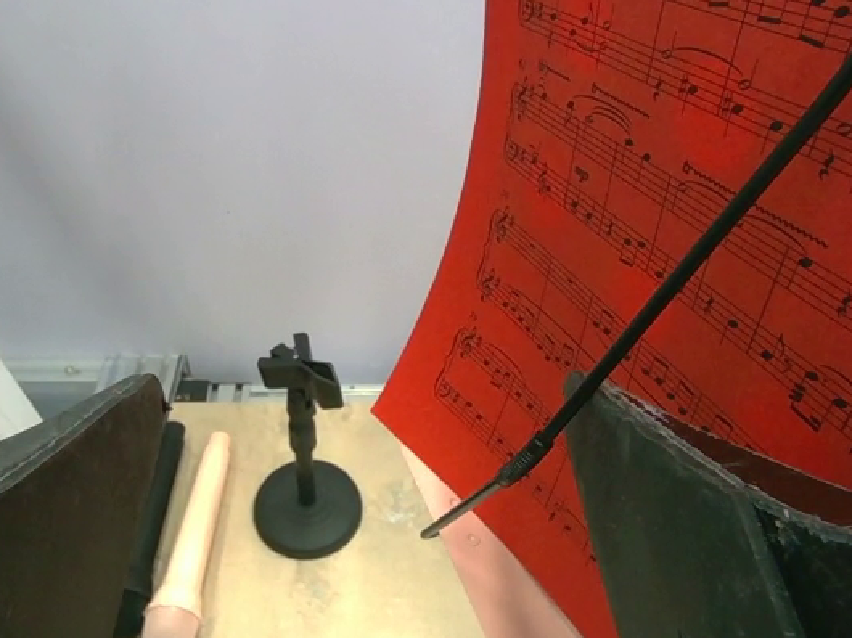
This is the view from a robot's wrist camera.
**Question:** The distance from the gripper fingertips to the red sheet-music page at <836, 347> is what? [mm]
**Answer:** 89

